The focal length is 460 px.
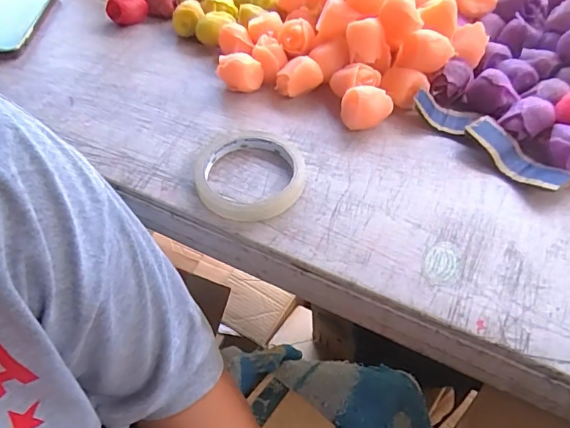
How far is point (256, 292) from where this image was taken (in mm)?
909

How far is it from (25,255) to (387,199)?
271 mm

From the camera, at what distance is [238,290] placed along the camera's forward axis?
35.69 inches

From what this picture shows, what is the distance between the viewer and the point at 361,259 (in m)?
0.349

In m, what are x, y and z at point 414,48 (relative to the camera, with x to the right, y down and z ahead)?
(0.121, -0.156, 0.445)

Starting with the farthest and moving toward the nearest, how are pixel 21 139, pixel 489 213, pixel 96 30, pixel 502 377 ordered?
1. pixel 96 30
2. pixel 489 213
3. pixel 502 377
4. pixel 21 139

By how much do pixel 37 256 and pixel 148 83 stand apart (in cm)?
31.6

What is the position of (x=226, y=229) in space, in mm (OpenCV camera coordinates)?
(-47, 12, 368)

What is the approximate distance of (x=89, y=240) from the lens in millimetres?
240

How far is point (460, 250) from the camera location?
35.5 cm

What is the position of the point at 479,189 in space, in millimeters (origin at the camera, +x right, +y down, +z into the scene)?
(160, -20, 393)

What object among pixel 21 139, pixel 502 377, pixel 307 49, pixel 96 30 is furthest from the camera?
pixel 96 30

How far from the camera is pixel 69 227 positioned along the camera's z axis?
224 millimetres

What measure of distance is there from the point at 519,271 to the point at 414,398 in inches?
8.07

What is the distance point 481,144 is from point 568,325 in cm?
16.5

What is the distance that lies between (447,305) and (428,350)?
0.038 meters

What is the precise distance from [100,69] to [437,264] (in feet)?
1.306

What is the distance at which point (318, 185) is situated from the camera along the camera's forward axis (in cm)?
39.2

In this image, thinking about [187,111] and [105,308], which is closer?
[105,308]

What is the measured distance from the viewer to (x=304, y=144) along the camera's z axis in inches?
16.67

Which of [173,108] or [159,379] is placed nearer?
[159,379]

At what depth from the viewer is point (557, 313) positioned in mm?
323

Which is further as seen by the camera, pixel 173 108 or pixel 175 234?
pixel 173 108
